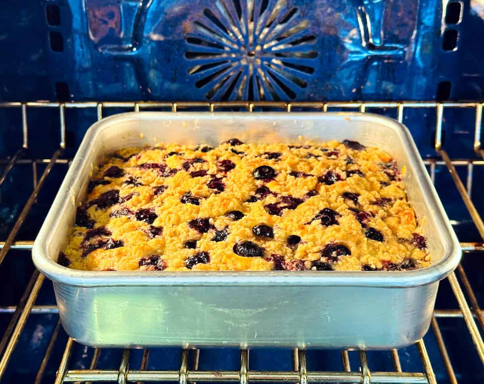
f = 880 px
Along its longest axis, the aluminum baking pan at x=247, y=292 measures 0.22m.
